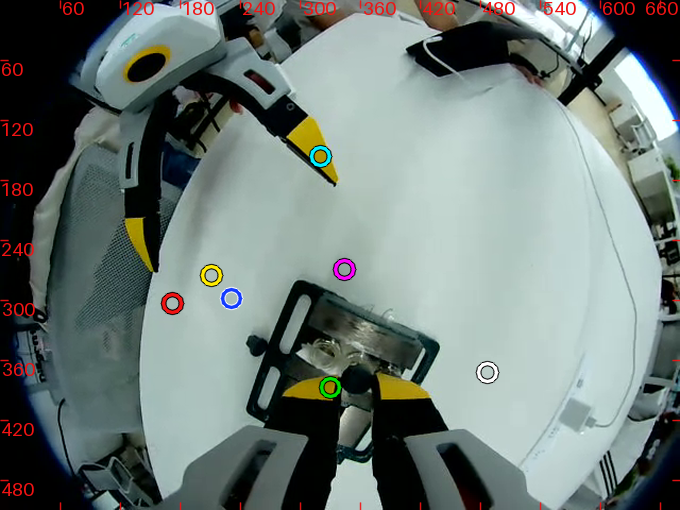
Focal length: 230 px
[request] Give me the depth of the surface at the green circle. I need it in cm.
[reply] Looking through the camera, the surface at the green circle is about 8.9 centimeters away.
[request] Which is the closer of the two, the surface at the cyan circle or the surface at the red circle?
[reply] Comparing the surface at the cyan circle and the surface at the red circle, the smaller distance from the camera belongs to the surface at the cyan circle.
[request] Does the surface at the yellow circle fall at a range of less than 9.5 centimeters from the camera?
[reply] Nope
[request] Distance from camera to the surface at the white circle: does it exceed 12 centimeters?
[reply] Yep
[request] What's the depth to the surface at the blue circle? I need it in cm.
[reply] The distance between the lens and the surface at the blue circle is 19.1 centimeters.
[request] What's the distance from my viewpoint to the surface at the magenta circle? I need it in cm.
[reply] Looking through the camera, the surface at the magenta circle is about 19.0 centimeters away.
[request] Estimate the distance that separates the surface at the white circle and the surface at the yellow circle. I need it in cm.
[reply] Straight-line distance, the surface at the white circle to the surface at the yellow circle: 29.0 centimeters.
